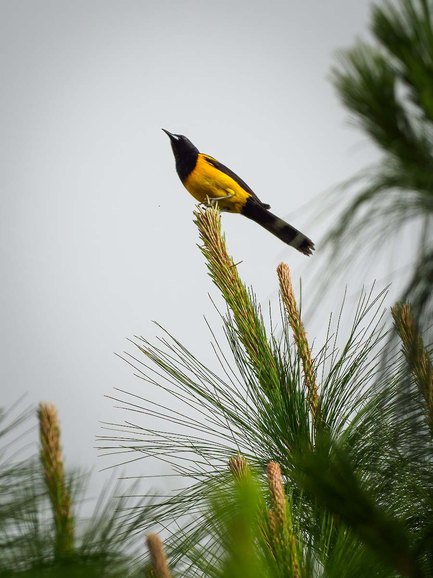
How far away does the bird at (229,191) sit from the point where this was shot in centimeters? Roughly 96.5 centimeters.
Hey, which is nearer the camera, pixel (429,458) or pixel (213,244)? Looks like pixel (429,458).
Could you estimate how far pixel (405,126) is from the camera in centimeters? Depth: 50.9 centimeters.
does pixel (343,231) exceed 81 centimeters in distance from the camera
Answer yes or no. no
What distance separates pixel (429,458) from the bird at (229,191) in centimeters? Close to 49.3 centimeters.
